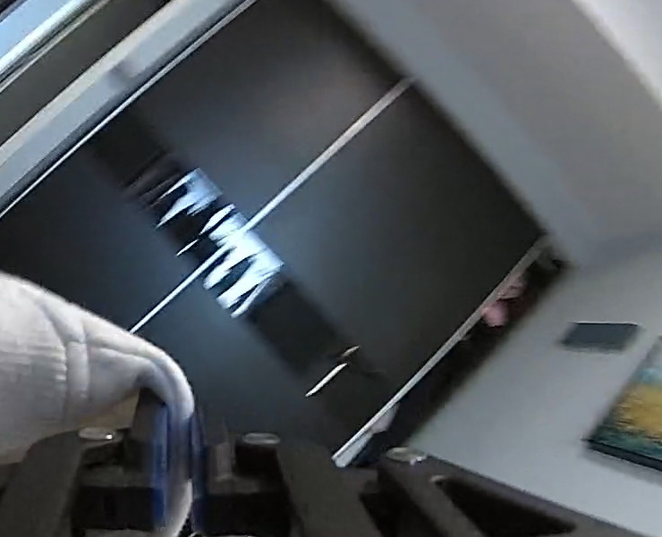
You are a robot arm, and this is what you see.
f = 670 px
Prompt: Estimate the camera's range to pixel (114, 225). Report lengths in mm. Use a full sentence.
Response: Looking through the camera, pixel (114, 225) is about 2240 mm away.

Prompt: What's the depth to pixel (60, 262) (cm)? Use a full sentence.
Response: From the viewpoint of this photo, pixel (60, 262) is 218.3 cm away.

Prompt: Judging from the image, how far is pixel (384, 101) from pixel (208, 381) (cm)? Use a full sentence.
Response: Going straight from pixel (384, 101) to pixel (208, 381) covers 123.3 cm.

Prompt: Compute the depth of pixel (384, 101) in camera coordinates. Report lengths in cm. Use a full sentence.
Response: Pixel (384, 101) is at a depth of 251.3 cm.

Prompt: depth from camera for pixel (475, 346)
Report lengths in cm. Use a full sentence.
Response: The distance from the camera to pixel (475, 346) is 253.7 cm.

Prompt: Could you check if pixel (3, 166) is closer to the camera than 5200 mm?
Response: yes

